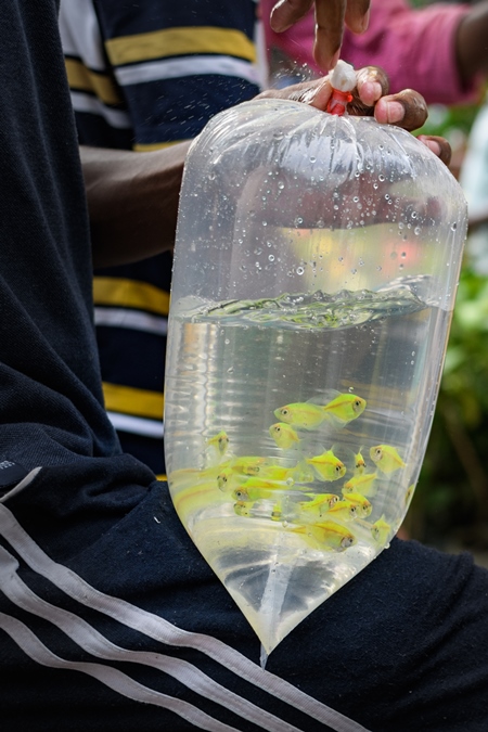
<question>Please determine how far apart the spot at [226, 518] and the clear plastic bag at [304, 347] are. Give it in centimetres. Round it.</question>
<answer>Looks like 12 centimetres.</answer>
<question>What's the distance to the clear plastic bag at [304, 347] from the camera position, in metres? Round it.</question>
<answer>Depth: 0.83 metres.</answer>
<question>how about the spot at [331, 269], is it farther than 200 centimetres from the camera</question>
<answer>No.</answer>
